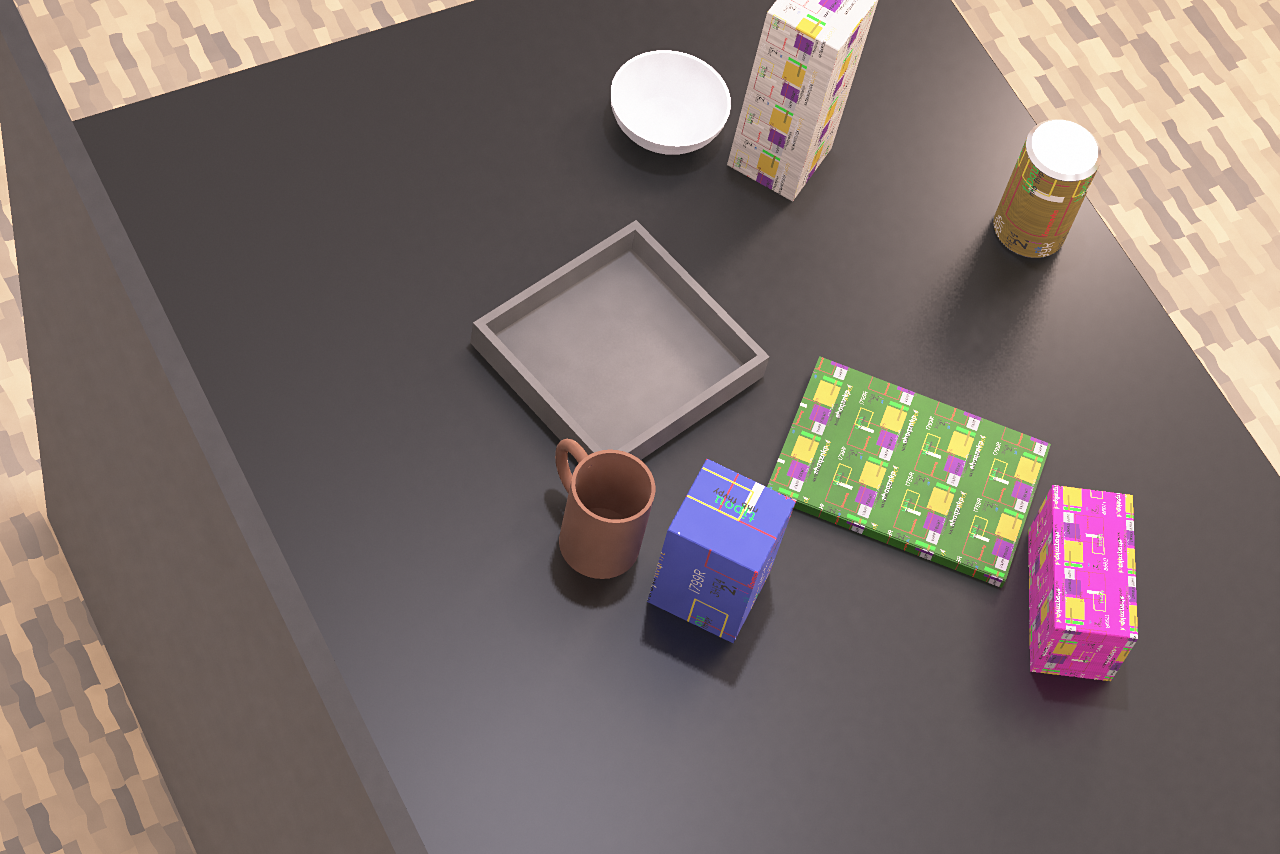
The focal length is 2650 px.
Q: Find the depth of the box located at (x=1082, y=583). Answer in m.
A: 2.09 m.
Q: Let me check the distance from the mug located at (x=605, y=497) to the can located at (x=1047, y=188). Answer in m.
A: 0.47 m.
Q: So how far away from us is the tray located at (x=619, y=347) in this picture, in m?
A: 2.24 m.
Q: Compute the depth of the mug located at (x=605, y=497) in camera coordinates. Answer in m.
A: 2.14 m.
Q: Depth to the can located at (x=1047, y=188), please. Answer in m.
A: 2.26 m.
